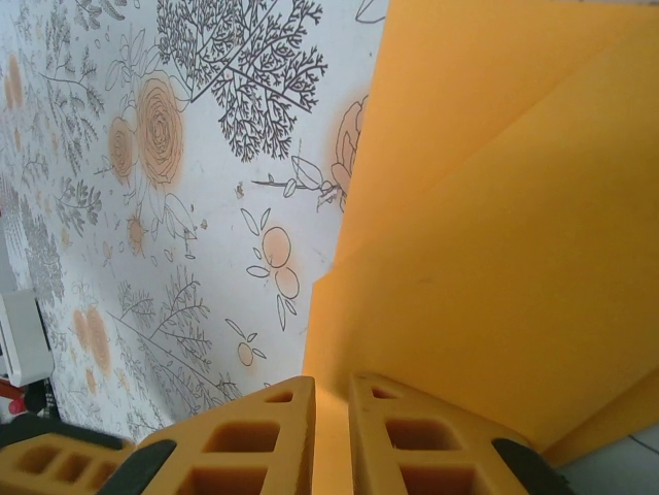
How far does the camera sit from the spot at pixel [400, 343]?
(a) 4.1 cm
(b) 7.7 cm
b
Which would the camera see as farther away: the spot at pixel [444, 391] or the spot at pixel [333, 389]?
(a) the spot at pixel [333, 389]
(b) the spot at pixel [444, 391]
a
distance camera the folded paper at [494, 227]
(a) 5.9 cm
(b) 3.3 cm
a
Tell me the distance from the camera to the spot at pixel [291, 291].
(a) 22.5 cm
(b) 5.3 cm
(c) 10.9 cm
c
